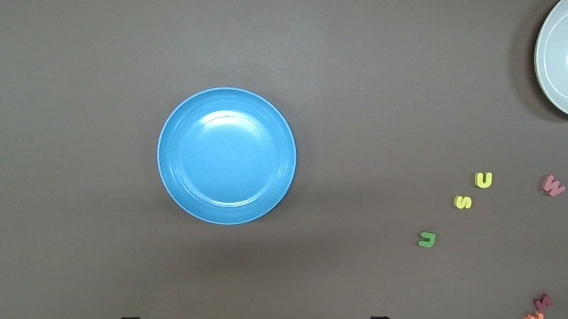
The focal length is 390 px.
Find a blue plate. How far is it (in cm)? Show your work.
Pixel: (226, 155)
Edges: (157, 156), (296, 156)
Span in pixels = 296 − 157 = 139 px
Actual span ≈ 20.0 cm
Distance from the camera = focal length × actual span / span in pixels = 390 × 20.0 / 139 = 56.1 cm
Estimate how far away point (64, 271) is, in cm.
59.5
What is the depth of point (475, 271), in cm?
62.7
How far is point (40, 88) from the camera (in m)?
0.553
